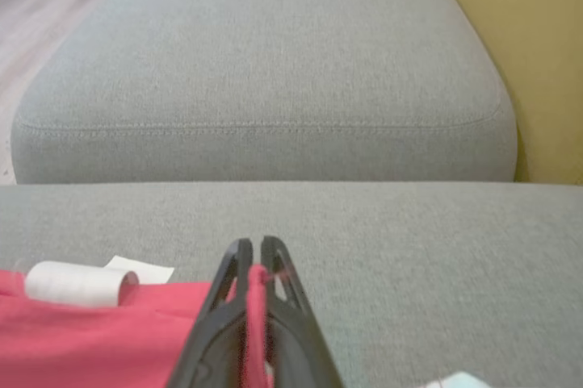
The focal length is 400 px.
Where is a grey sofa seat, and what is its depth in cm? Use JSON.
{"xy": [273, 60], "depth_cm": 40.9}
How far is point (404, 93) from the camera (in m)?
0.376
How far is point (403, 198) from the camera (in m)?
0.271
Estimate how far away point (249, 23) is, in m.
0.452
